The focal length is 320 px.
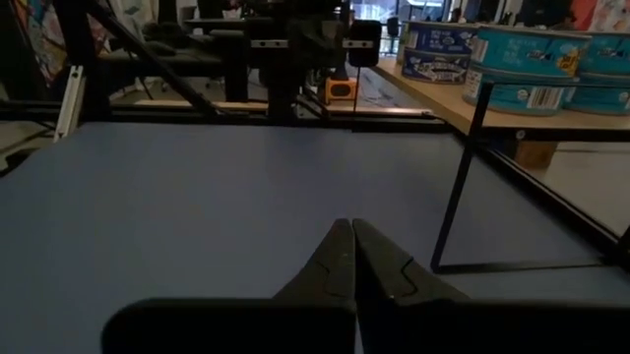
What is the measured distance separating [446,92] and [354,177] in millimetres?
183

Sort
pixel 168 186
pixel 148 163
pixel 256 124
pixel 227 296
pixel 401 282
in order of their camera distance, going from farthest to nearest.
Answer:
pixel 256 124, pixel 148 163, pixel 168 186, pixel 227 296, pixel 401 282

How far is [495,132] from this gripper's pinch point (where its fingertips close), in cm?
18.5

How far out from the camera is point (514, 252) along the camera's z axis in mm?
336

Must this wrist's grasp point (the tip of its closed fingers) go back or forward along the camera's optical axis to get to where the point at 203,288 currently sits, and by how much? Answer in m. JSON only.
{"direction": "forward", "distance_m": 0.164}

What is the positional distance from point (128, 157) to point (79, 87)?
23.0cm

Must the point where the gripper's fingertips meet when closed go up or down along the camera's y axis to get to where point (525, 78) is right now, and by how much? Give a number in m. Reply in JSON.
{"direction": "up", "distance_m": 0.099}

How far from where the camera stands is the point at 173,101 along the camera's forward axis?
2.426 ft

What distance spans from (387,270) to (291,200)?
1.122ft

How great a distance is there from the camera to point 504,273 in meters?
0.306

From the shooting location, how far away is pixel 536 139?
0.244 meters

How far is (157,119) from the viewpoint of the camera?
64.6cm

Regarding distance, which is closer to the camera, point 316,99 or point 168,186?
point 168,186

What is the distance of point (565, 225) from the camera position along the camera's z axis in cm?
38.4

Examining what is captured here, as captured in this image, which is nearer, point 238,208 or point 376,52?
point 238,208

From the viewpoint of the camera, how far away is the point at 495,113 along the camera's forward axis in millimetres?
265

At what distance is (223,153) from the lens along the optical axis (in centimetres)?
52.3

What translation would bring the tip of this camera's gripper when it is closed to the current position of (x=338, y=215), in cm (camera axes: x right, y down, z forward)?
(1.4, 2.5, 27.2)

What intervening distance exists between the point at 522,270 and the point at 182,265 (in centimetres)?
32.6

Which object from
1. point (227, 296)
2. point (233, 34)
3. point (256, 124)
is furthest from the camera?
point (233, 34)

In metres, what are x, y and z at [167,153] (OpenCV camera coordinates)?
(-0.240, -0.040, 0.512)

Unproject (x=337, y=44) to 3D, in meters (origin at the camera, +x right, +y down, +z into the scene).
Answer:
(0.025, -0.174, 0.415)

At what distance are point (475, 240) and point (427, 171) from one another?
0.171 metres

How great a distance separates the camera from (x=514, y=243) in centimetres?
34.8

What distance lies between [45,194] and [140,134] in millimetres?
218

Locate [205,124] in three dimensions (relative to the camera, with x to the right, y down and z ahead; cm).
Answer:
(-22.8, -11.0, 64.7)

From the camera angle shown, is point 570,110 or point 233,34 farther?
point 233,34
